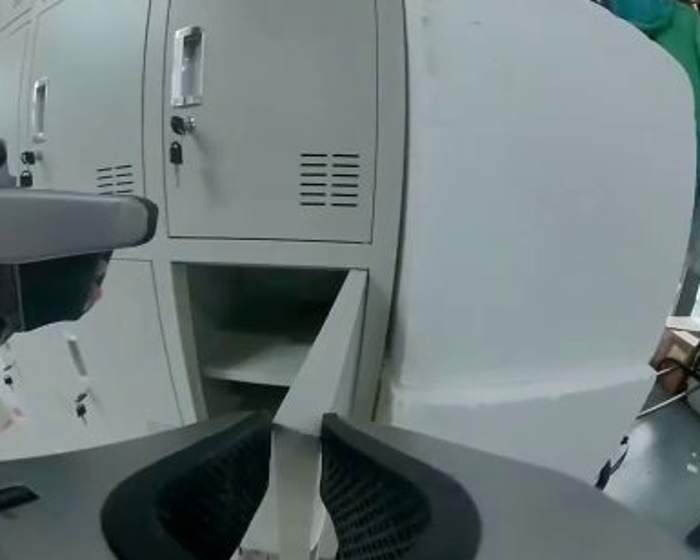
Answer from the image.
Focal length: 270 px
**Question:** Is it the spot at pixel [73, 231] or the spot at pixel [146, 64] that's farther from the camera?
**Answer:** spot at pixel [146, 64]

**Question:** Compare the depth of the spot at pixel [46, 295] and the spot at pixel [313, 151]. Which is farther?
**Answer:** spot at pixel [313, 151]

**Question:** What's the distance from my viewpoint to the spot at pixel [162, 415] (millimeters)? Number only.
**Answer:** 391

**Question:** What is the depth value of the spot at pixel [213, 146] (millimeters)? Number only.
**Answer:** 275

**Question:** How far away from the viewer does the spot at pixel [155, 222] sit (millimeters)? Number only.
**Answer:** 112

